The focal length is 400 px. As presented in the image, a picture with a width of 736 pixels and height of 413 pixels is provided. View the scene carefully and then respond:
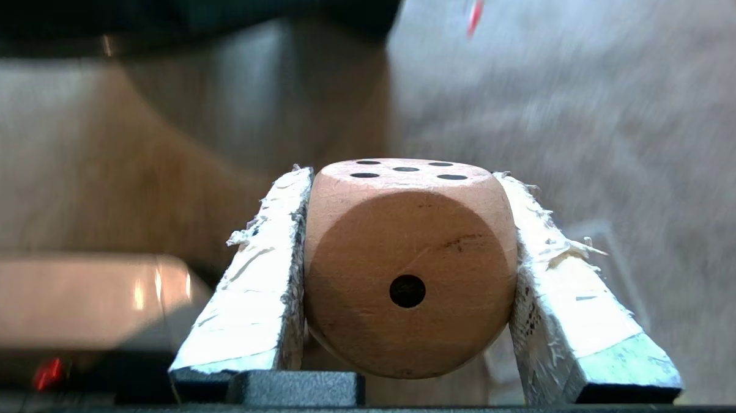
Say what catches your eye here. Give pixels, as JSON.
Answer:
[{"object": "beige die", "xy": [408, 266]}]

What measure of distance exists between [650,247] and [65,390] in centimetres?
86.8

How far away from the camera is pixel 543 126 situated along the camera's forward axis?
74.0 cm

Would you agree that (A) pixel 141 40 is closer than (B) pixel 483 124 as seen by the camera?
Yes

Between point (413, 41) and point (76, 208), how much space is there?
0.72 metres

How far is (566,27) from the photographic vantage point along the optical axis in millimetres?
790

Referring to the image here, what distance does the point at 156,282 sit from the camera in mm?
424

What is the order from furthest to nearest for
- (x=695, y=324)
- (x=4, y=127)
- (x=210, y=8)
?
1. (x=4, y=127)
2. (x=695, y=324)
3. (x=210, y=8)

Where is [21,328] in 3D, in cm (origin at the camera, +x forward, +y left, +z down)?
(41.4, 36.8, 13.0)

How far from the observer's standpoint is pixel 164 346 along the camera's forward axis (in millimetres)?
409

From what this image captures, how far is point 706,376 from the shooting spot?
0.64m

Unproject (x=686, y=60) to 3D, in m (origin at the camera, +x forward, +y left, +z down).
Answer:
(0.770, -0.629, -0.288)

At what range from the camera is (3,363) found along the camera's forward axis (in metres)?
0.41

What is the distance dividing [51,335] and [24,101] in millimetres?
612

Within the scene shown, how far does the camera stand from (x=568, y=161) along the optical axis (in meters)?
0.72

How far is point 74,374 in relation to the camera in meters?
0.41

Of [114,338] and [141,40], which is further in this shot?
[114,338]

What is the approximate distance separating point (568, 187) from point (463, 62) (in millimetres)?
313
